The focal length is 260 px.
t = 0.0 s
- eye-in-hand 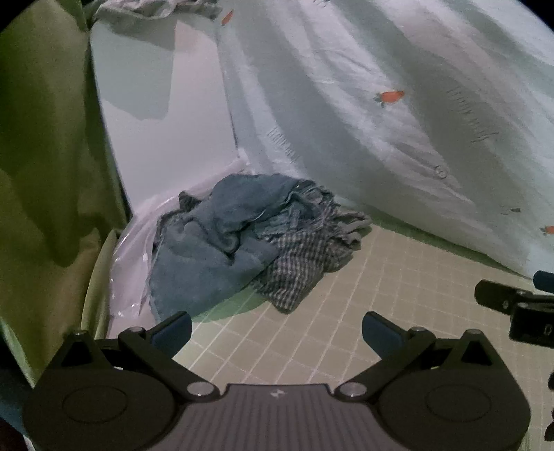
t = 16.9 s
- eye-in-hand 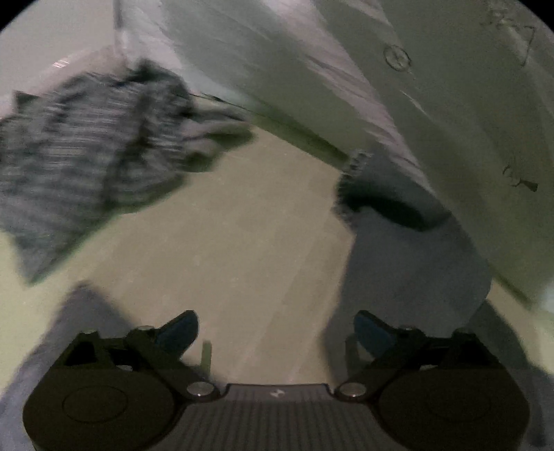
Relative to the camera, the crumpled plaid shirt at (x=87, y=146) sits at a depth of 15.9 centimeters.
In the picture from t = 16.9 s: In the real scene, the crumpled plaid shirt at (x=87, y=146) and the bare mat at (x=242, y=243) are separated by 17.0 centimeters, point to point.
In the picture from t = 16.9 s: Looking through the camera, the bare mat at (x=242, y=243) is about 23.5 centimeters away.
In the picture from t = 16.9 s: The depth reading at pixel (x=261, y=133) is 34.0 centimeters.
